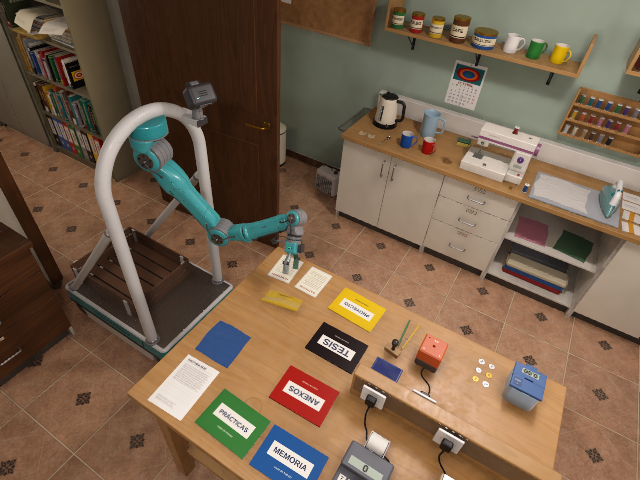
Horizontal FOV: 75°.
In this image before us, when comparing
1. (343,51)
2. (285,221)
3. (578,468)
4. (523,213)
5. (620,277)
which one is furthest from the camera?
(343,51)

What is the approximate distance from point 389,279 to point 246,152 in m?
1.333

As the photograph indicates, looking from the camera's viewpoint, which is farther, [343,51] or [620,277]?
[343,51]

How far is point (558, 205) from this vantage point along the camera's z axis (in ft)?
8.161

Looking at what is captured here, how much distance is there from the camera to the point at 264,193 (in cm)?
287.4

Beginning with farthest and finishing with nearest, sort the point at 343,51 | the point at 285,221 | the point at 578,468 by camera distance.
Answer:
the point at 343,51 → the point at 578,468 → the point at 285,221

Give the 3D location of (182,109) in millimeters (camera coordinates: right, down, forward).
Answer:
(-573, -544, 1753)

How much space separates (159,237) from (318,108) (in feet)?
5.639

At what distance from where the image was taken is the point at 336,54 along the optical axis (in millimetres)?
3297

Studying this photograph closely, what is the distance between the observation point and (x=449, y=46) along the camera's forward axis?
2613 millimetres

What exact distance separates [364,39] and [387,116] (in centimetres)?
62.2

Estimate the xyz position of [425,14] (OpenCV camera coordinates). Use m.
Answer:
(0.704, -1.505, 2.804)

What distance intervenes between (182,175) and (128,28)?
145.1 cm

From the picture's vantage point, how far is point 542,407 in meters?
1.550

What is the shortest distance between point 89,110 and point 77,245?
1.074 meters

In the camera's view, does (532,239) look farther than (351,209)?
No

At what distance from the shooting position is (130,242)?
276.0 centimetres

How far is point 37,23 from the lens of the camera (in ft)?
10.097

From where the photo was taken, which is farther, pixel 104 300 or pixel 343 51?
pixel 343 51

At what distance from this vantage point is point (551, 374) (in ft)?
8.371

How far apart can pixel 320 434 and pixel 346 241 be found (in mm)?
1998

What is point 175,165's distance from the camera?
1779 mm

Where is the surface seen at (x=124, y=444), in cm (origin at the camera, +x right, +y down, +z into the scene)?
(-96.9, 101.3, 208.3)
